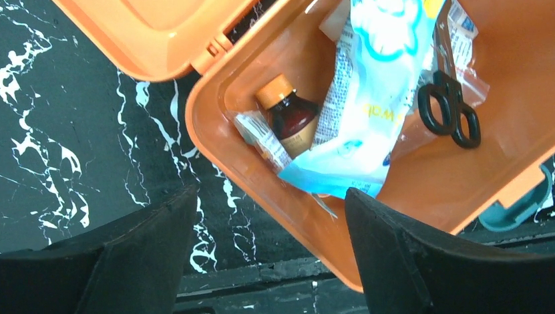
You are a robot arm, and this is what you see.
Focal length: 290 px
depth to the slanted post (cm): Slanted post not visible
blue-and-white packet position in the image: (370,109)
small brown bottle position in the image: (290,116)
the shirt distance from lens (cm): Not visible
